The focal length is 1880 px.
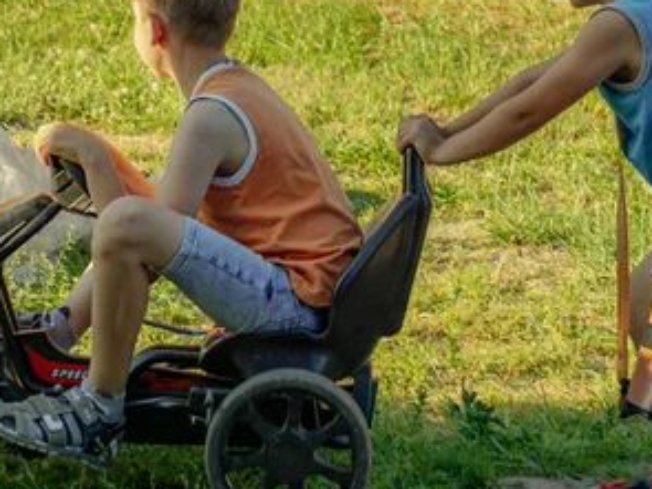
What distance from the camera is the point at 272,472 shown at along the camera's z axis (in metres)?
4.08

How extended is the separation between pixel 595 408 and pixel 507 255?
145 cm

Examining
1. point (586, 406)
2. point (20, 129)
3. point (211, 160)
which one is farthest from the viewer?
point (20, 129)

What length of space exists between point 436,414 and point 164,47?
1.45 metres

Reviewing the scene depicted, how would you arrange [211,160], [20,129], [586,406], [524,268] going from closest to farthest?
1. [211,160]
2. [586,406]
3. [524,268]
4. [20,129]

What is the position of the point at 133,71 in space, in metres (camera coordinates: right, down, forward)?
(-0.87, -0.78, 8.53)

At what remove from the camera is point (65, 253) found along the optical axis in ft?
20.4

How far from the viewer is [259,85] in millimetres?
4239

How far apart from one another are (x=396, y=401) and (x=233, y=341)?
1177 mm

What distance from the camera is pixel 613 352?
19.1 ft

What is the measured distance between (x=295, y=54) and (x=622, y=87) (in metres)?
4.95

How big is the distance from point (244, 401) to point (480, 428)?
91 cm

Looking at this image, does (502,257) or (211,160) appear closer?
(211,160)

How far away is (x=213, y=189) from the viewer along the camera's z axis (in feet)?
13.8

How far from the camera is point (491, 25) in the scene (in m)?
9.43

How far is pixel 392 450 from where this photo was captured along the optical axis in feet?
15.2

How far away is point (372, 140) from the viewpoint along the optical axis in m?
7.74

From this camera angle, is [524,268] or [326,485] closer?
[326,485]

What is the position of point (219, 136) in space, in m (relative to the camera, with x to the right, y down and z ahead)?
(-0.23, -0.23, 4.07)

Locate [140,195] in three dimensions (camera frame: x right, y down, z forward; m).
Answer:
(-0.42, -0.11, 4.23)

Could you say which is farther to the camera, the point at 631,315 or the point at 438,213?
the point at 438,213

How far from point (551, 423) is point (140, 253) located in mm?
1620

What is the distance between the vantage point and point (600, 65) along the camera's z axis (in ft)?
12.9
